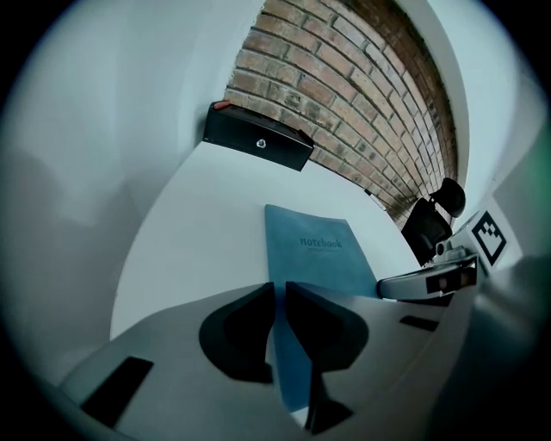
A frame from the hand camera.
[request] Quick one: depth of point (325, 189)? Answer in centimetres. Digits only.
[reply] 33.4
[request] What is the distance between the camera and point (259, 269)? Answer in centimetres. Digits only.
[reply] 12.4
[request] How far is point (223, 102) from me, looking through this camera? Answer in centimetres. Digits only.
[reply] 22.6
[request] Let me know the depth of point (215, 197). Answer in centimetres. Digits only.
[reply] 15.6
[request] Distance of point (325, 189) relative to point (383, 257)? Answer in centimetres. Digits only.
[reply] 22.4
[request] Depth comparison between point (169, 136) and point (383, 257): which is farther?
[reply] point (383, 257)
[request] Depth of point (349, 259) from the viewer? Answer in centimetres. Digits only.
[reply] 16.4
